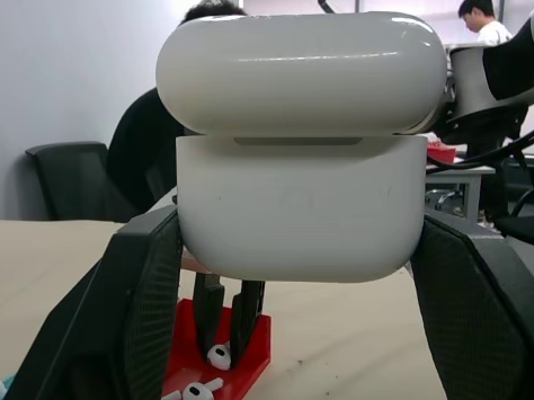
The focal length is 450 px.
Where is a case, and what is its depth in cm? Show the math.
Location: (301, 152)
Endpoints: (178, 209), (424, 209)
Span in pixels = 424 − 178 = 246 px
Real span ≈ 5.0 cm
Depth = focal length × real span ÷ span in pixels = 450 × 5.0 ÷ 246 = 9.1 cm
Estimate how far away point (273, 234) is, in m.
0.088
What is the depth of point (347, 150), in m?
0.085
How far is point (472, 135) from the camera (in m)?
0.364
